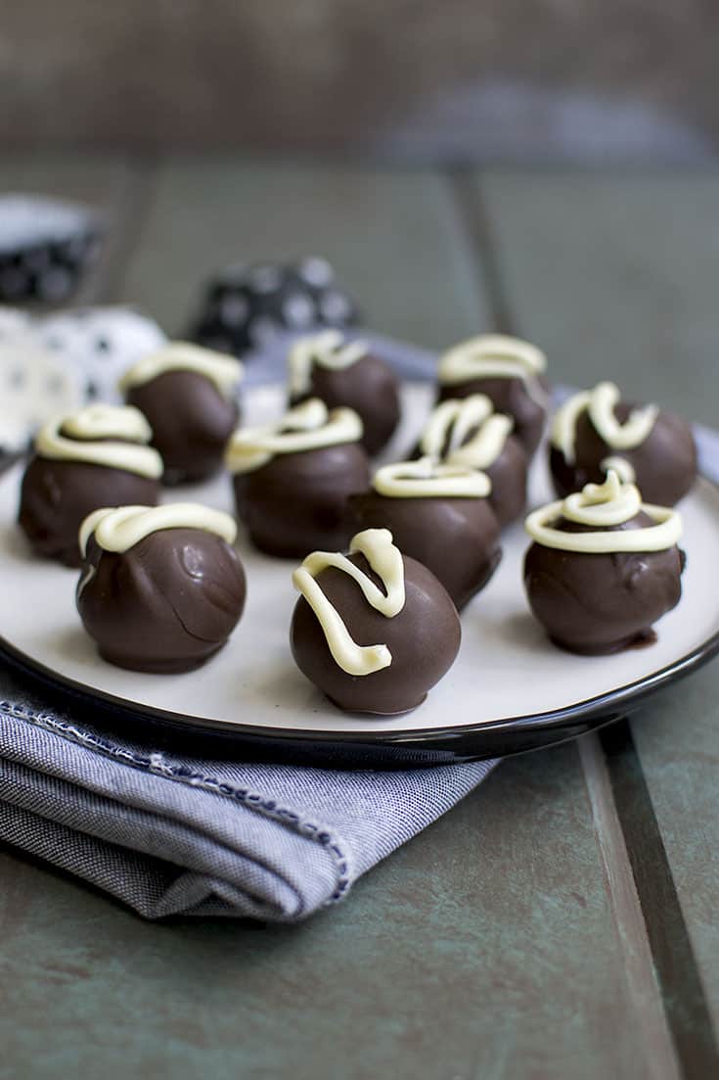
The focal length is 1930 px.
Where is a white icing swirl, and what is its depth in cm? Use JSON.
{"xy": [603, 521], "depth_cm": 36.5}
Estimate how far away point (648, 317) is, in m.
0.565
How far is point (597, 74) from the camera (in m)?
0.769
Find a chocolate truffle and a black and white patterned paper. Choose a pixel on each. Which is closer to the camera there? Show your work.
Chocolate truffle: pixel (372, 627), depth ≈ 34.6 cm
Black and white patterned paper: pixel (270, 304), depth ≈ 52.2 cm
Compare the depths: 34.6 < 52.2
Closer to the camera: chocolate truffle
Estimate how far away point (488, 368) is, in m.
0.429
